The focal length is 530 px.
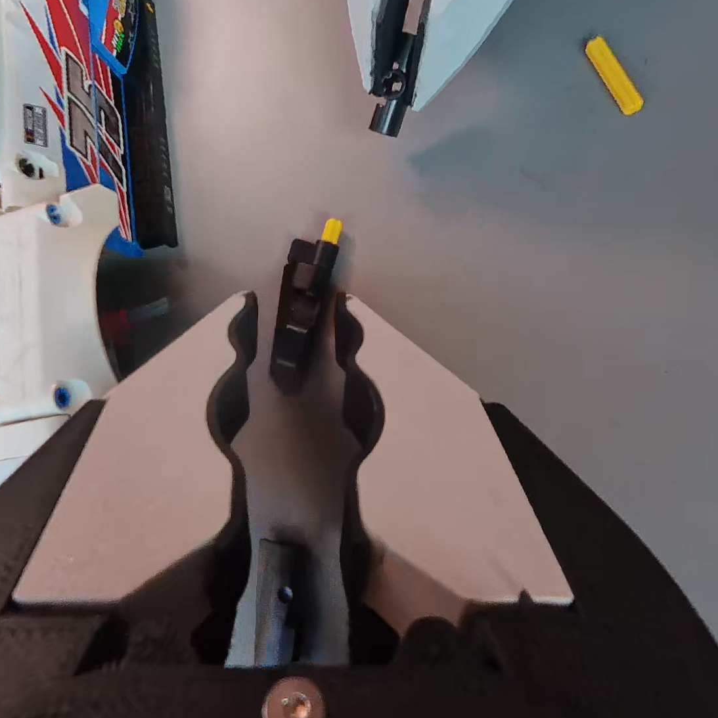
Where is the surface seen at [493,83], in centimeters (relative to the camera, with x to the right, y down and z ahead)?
(3.7, -8.0, 15.8)

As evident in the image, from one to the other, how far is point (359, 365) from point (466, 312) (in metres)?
0.056

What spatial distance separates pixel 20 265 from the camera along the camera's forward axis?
0.404ft

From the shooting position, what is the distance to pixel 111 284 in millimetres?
172

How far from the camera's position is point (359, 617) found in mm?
144

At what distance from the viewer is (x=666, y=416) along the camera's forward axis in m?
0.138

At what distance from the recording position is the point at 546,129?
0.502ft

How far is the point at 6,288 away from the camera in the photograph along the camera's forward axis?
0.404 ft

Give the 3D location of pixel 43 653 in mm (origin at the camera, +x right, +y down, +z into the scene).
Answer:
(-35, 32, 55)

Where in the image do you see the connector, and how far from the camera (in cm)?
[389,115], 14.0 cm

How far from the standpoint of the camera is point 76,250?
128 millimetres

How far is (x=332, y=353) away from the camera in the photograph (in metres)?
0.156

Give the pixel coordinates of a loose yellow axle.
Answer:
(613, 73)
